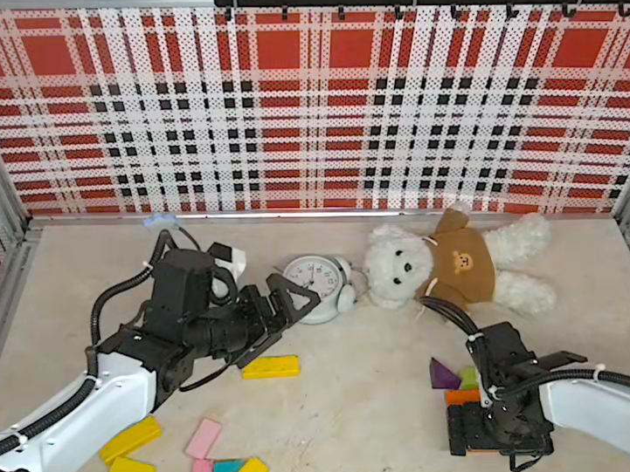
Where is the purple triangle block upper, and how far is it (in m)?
(440, 379), 0.982 m
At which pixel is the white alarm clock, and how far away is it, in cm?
(328, 277), 109.0 cm
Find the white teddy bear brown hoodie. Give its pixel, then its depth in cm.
(463, 262), 106.3 cm
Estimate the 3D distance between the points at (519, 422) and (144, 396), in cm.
43.6
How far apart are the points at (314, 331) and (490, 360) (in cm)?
37.0
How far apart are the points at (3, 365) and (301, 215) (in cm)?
60.7
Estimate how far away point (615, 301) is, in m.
1.102
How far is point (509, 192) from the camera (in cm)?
125.9
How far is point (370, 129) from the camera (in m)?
1.143
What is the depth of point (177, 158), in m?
1.183
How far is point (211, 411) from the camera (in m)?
0.970
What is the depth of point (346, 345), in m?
1.057
